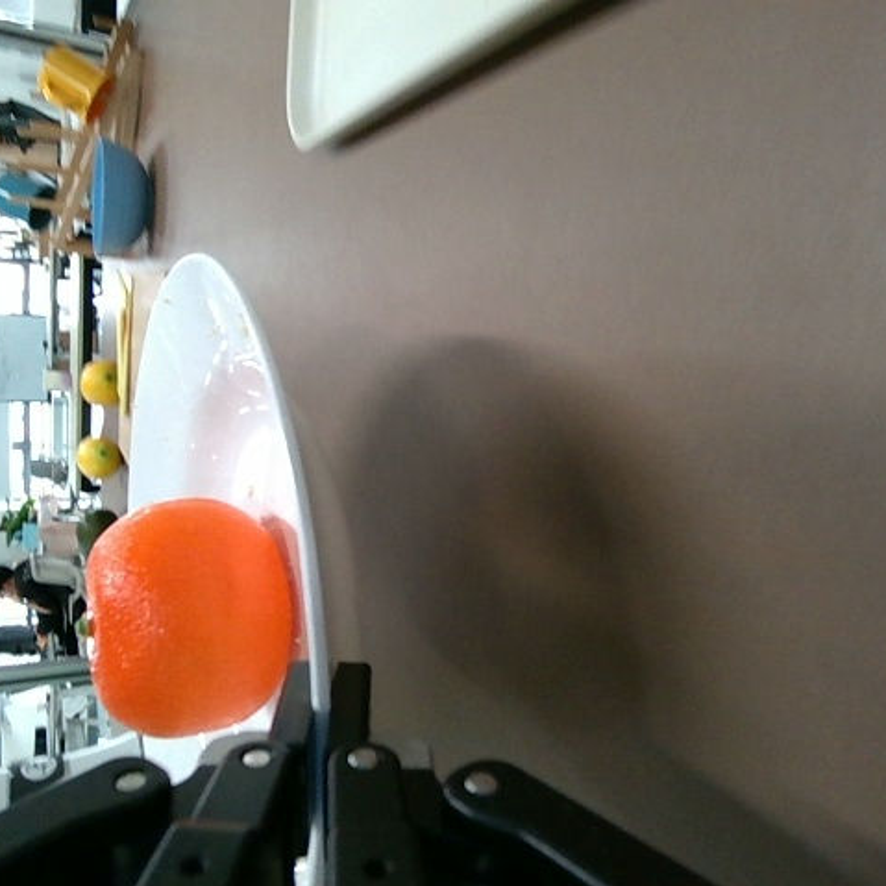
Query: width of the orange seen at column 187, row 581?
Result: Maybe 5.5 centimeters.
